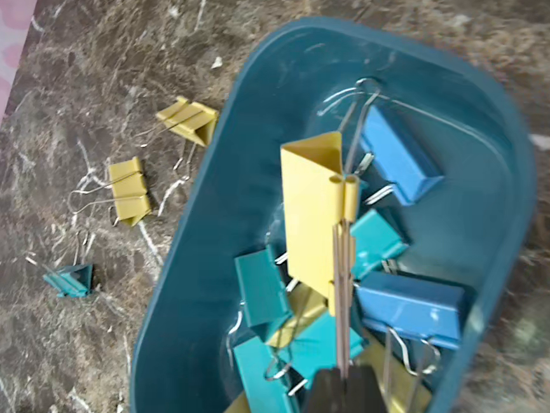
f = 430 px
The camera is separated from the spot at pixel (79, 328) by 44.6 cm.
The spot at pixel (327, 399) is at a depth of 8.5 cm.
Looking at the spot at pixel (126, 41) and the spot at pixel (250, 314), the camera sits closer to the spot at pixel (250, 314).
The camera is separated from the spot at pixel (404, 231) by 23.7 cm.
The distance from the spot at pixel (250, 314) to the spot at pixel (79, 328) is 25.3 cm.
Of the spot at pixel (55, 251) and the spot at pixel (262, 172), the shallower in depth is the spot at pixel (262, 172).
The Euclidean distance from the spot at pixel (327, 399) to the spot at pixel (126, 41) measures 42.9 cm.
